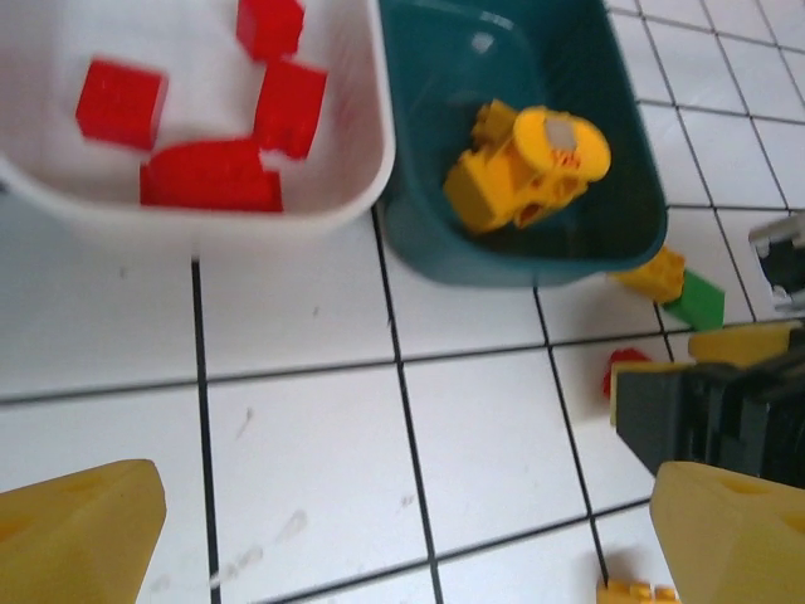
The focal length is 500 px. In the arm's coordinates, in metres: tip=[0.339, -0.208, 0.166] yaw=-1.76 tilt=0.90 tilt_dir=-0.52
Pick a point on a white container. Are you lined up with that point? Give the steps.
White container: pixel (82, 181)
Spot straight below the gripper: (279, 493)
Offset right in the image ≈ -0.108 m
Offset up in the image ≈ 0.141 m
Image right, in the arm's axes = (cos(yaw), sin(yaw)) = (cos(-1.76), sin(-1.76)) = (-0.188, -0.982)
Image up, in the arm's axes = (-sin(yaw), cos(yaw)) = (0.982, -0.188)
Move = offset right × image right + offset up × image up = -0.108 × (-0.188, -0.982) + 0.141 × (0.982, -0.188) = (0.159, 0.080) m
Goal = tip + move = (0.339, -0.208) + (0.159, 0.080) = (0.498, -0.128) m
Distance to move = √(0.159² + 0.080²) = 0.178 m
Lined up (within 0.02 m)? 0.178 ≥ 0.02, so no
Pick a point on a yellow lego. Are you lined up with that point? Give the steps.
Yellow lego: pixel (535, 157)
Spot straight below the gripper: (279, 493)
Offset right in the image ≈ 0.106 m
Offset up in the image ≈ 0.165 m
Image right, in the arm's axes = (cos(yaw), sin(yaw)) = (cos(-1.76), sin(-1.76)) = (-0.188, -0.982)
Image up, in the arm's axes = (-sin(yaw), cos(yaw)) = (0.982, -0.188)
Move = offset right × image right + offset up × image up = 0.106 × (-0.188, -0.982) + 0.165 × (0.982, -0.188) = (0.142, -0.135) m
Goal = tip + move = (0.339, -0.208) + (0.142, -0.135) = (0.481, -0.343) m
Distance to move = √(0.142² + (-0.135)²) = 0.196 m
Lined up (within 0.02 m)? 0.196 ≥ 0.02, so no
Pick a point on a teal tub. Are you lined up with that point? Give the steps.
Teal tub: pixel (459, 53)
Spot straight below the gripper: (279, 493)
Offset right in the image ≈ 0.099 m
Offset up in the image ≈ 0.296 m
Image right, in the arm's axes = (cos(yaw), sin(yaw)) = (cos(-1.76), sin(-1.76)) = (-0.188, -0.982)
Image up, in the arm's axes = (-sin(yaw), cos(yaw)) = (0.982, -0.188)
Move = offset right × image right + offset up × image up = 0.099 × (-0.188, -0.982) + 0.296 × (0.982, -0.188) = (0.272, -0.153) m
Goal = tip + move = (0.339, -0.208) + (0.272, -0.153) = (0.611, -0.361) m
Distance to move = √(0.272² + (-0.153)²) = 0.312 m
Lined up (within 0.02 m)? 0.312 ≥ 0.02, so no
